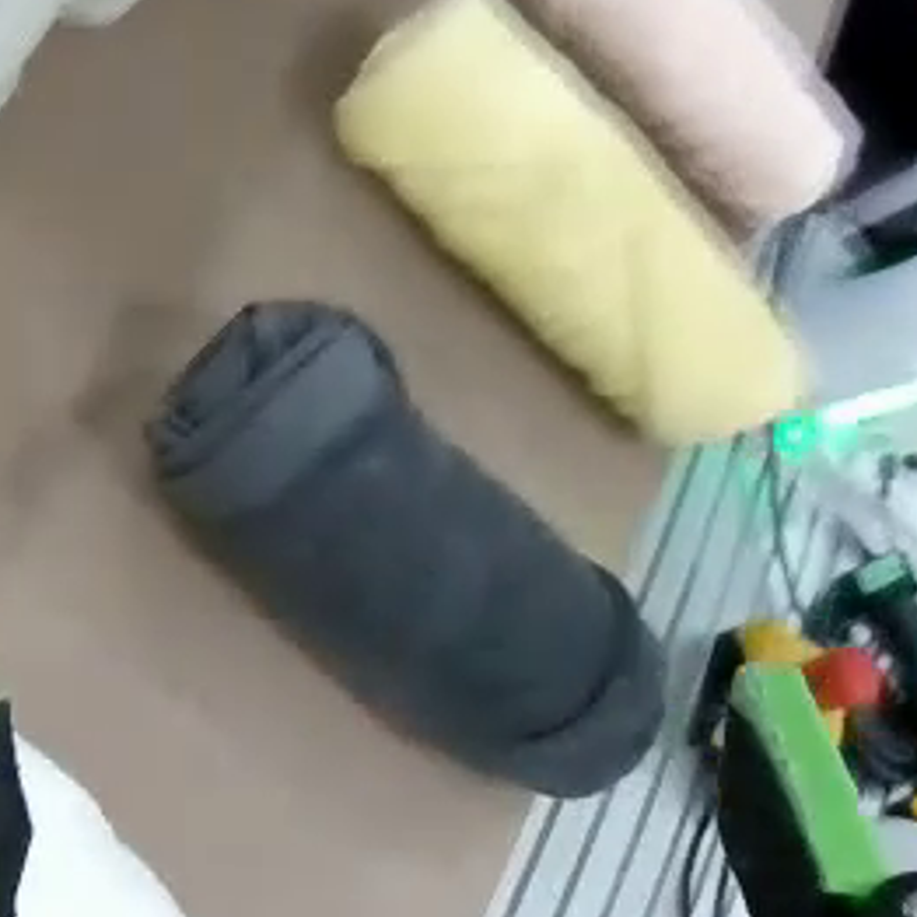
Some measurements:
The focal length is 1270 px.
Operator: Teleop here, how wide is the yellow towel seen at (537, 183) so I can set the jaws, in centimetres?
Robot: 8.4 centimetres
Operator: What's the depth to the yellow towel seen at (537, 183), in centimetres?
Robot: 48.9 centimetres
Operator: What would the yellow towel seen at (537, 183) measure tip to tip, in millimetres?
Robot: 225 millimetres
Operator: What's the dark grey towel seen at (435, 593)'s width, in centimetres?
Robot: 8.0 centimetres
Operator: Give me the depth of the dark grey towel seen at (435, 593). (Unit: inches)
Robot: 15.4 inches
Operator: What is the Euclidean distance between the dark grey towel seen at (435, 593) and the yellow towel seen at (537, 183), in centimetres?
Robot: 17.8 centimetres
